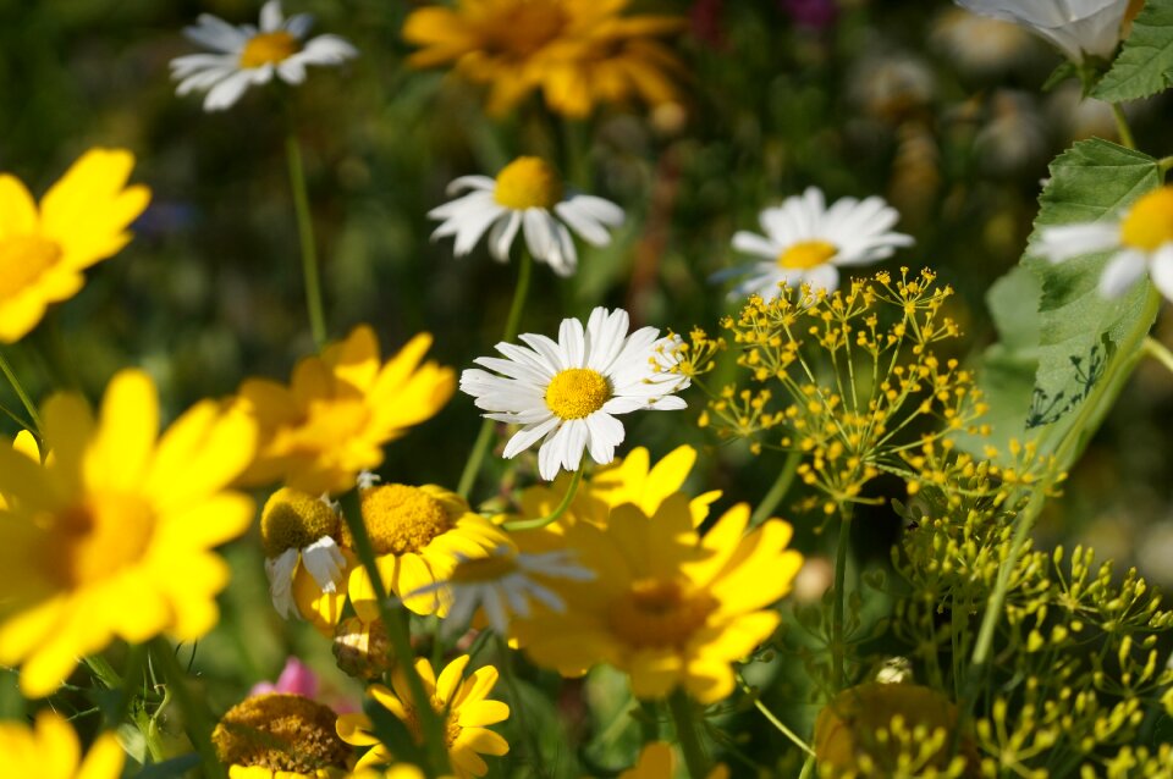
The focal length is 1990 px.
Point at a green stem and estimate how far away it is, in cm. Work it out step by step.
Location: (507, 336)
Opposite edges: (463, 497), (527, 250)
Apparent size = sqrt((527 - 463)^2 + (497 - 250)^2) = 255 px
Actual size: about 5.2 cm
Distance from the camera = focal length * actual size / apparent size = 1990 * 5.2 / 255 = 40.6 cm
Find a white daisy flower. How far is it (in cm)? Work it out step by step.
Location: (576, 388)
Opposite edges: (480, 408), (683, 376)
Apparent size = sqrt((683 - 480)^2 + (408 - 376)^2) = 206 px
Actual size: about 3.5 cm
Distance from the camera = focal length * actual size / apparent size = 1990 * 3.5 / 206 = 33.8 cm
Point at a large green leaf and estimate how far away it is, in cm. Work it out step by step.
Location: (1067, 314)
Opposite edges: (1042, 448), (1111, 143)
Apparent size = sqrt((1111 - 1042)^2 + (448 - 143)^2) = 313 px
Actual size: about 5.4 cm
Distance from the camera = focal length * actual size / apparent size = 1990 * 5.4 / 313 = 34.3 cm
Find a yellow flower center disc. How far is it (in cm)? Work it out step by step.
Location: (659, 613)
Opposite edges: (610, 620), (715, 606)
Apparent size = sqrt((715 - 610)^2 + (620 - 606)^2) = 106 px
Actual size: about 1.6 cm
Distance from the camera = focal length * actual size / apparent size = 1990 * 1.6 / 106 = 30.0 cm
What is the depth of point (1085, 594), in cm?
31.4
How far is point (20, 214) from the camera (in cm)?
30.9
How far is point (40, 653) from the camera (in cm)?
25.7
